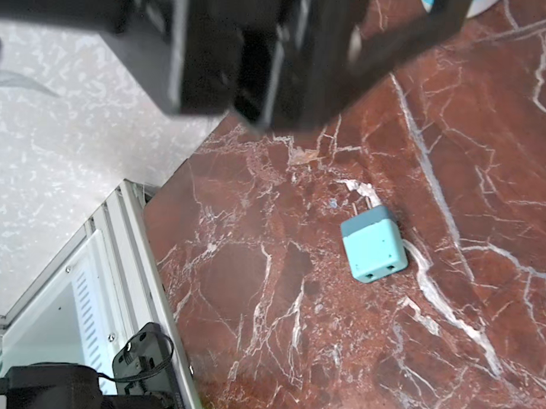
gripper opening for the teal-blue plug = 0.04 metres
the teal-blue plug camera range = 0.30 metres
